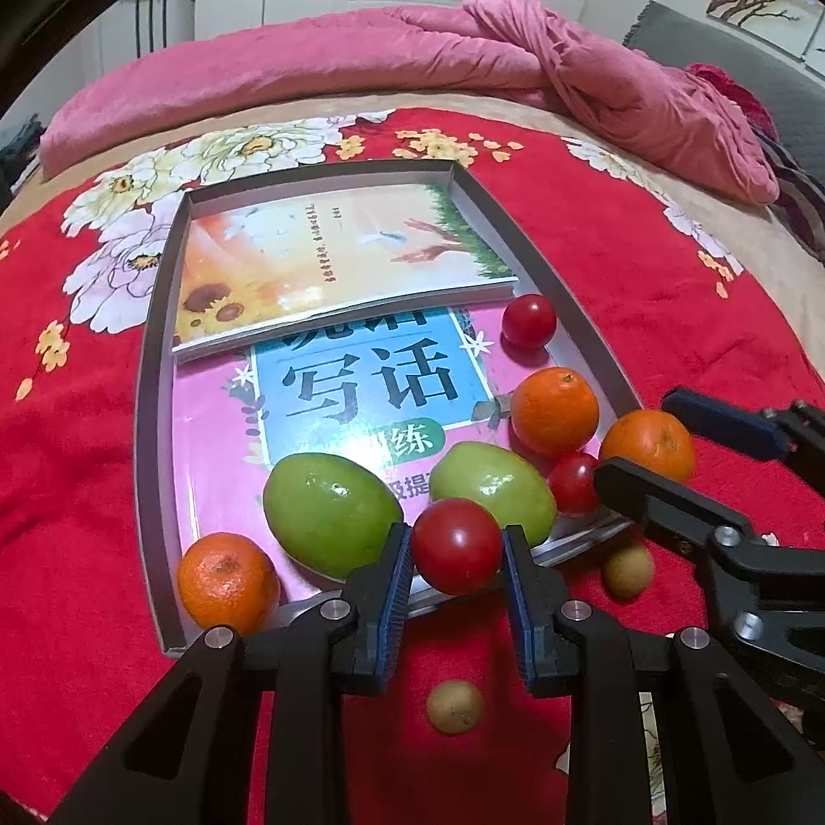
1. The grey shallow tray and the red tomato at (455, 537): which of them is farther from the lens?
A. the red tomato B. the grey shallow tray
B. the grey shallow tray
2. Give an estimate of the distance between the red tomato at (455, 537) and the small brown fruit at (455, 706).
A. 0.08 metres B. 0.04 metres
A. 0.08 metres
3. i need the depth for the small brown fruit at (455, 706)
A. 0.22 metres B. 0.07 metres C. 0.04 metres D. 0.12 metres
D. 0.12 metres
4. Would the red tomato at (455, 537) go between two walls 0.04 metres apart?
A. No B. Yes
B. Yes
